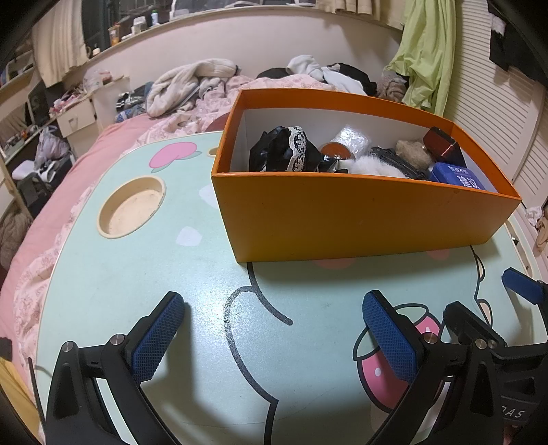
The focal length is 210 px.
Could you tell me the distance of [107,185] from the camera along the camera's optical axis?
0.192 m

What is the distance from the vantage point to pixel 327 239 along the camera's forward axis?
4.46 inches

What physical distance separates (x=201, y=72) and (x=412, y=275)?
1.278 m

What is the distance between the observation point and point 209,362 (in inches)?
3.66

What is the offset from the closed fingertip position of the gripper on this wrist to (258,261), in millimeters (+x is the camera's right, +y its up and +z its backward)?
(-9, 16, -1)

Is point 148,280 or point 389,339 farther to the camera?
point 148,280

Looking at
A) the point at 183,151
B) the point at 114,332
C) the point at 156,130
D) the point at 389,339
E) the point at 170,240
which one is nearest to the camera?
the point at 389,339

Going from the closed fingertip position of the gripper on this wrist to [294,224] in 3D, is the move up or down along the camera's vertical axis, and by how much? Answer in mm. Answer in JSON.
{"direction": "up", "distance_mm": 38}

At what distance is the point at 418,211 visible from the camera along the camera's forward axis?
0.094 metres

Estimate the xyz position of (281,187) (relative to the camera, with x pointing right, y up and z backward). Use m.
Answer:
(0.003, 0.018, -0.084)

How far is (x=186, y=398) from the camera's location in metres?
0.078

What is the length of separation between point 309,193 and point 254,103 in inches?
5.04

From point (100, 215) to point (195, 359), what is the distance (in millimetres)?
172

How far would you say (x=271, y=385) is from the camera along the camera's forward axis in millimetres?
86

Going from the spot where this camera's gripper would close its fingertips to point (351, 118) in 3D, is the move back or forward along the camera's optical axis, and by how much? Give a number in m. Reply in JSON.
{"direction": "forward", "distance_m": 0.041}

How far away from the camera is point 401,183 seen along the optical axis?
3.12 inches

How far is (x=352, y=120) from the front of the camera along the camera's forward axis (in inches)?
6.83

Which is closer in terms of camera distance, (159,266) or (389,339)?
(389,339)

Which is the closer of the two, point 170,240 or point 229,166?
point 229,166

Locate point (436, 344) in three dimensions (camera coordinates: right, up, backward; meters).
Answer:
(0.062, -0.043, -0.053)

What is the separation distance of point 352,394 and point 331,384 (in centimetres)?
1.4

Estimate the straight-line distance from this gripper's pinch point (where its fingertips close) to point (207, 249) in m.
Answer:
0.050

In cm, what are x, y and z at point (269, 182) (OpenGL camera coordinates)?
(-0.2, 1.9, -8.1)

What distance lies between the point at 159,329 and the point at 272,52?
1.375 metres

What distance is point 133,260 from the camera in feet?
0.430

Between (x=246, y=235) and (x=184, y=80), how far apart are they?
1189mm

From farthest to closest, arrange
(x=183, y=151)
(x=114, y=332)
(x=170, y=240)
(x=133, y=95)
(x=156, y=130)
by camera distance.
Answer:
(x=133, y=95) > (x=156, y=130) > (x=183, y=151) > (x=170, y=240) > (x=114, y=332)
